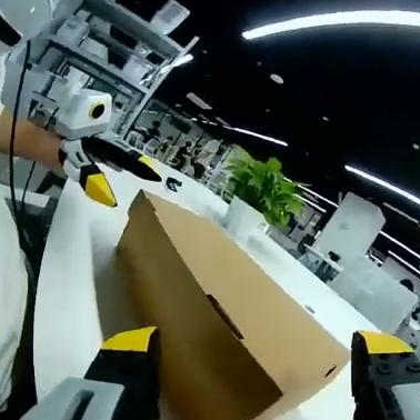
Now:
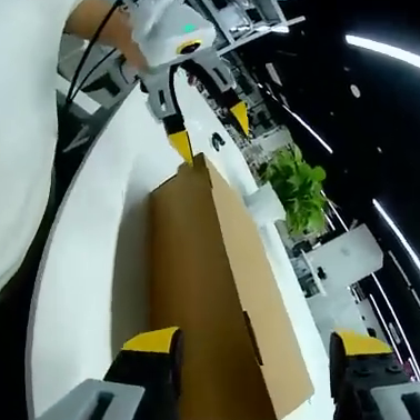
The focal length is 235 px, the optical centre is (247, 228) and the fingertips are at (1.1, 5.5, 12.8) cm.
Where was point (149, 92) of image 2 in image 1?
[68, 157]
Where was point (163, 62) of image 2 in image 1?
[80, 127]
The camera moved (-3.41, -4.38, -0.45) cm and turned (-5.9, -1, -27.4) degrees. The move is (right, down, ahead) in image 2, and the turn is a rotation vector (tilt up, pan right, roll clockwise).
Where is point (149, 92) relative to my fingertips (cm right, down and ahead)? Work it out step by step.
Match in image 1: (68, 157)
Lens distortion: too large to triangulate
Depth by eye ≈ 21.3 cm
Right of the camera ≈ -11.0 cm
Down from the camera ≈ -15.1 cm
From the fingertips = (right, down, depth) − fingertips = (-11.0, -15.1, 21.3) − (1.1, 5.5, 12.8) = (-12.1, -20.6, 8.5) cm
Would the fingertips close on that exact spot? no
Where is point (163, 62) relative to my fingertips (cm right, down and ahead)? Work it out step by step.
Match in image 1: (80, 127)
Lens distortion: too large to triangulate
Depth by eye ≈ 18.4 cm
Right of the camera ≈ -8.6 cm
Down from the camera ≈ -16.9 cm
From the fingertips = (right, down, depth) − fingertips = (-8.6, -16.9, 18.4) − (1.1, 5.5, 12.8) = (-9.7, -22.4, 5.6) cm
Would the fingertips close on that exact spot? no
